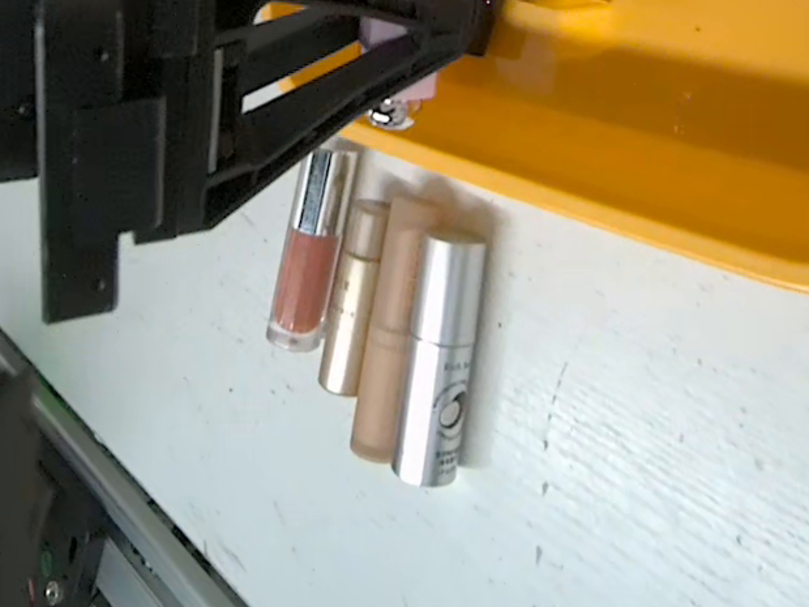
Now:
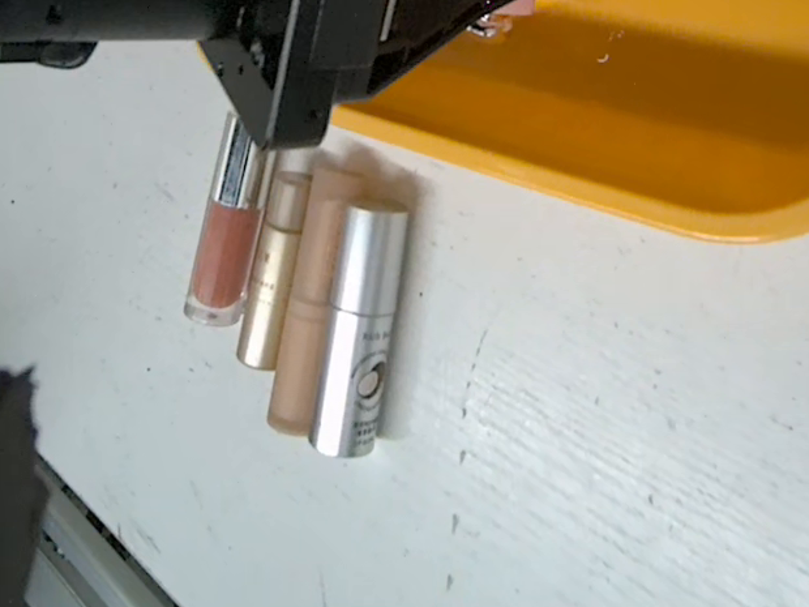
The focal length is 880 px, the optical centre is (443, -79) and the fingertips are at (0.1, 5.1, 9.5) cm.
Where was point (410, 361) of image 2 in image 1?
[490, 391]
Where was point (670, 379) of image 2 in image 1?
[756, 418]
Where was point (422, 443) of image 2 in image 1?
[504, 473]
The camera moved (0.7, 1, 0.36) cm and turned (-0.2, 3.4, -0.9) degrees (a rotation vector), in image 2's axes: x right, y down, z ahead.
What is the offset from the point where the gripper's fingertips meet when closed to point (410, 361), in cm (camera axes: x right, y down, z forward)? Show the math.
In image 1: (490, 391)
Lens distortion: small, but non-square pixels can throw off triangulation
Depth ~ 30.1 cm
Right of the camera ~ -1.1 cm
Down from the camera ~ 14.0 cm
Offset = (right, down, depth) - fingertips = (-1.1, 14.0, 30.1) - (0.1, 5.1, 9.5) = (-1.2, 8.9, 20.6) cm
Between the fingers? no
